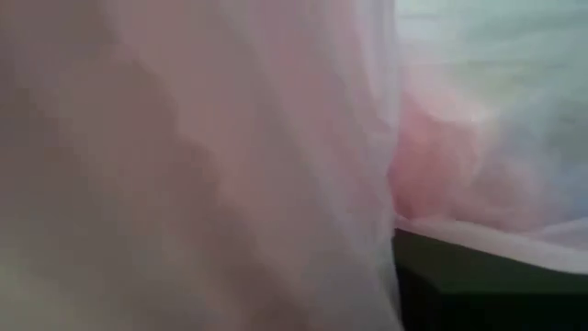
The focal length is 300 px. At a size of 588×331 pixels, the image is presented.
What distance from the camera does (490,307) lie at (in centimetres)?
3.4

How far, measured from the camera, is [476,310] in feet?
0.11
